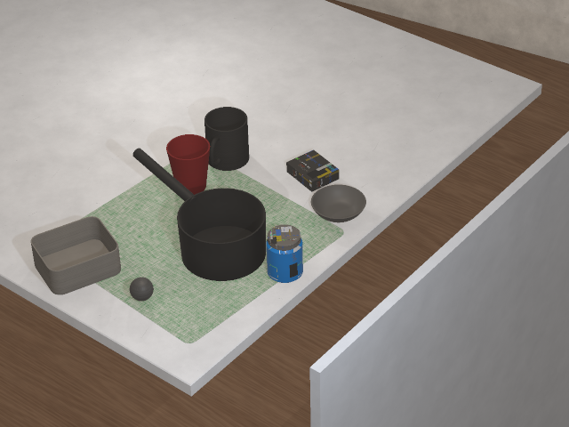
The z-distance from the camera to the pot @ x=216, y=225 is 3.0 meters.
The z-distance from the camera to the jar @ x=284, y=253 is 2.8 meters.
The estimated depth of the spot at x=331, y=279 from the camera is 4.3 meters.
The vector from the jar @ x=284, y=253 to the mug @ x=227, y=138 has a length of 0.4 meters.
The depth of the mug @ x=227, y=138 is 3.1 meters.
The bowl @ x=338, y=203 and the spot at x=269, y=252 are 0.3 meters apart.
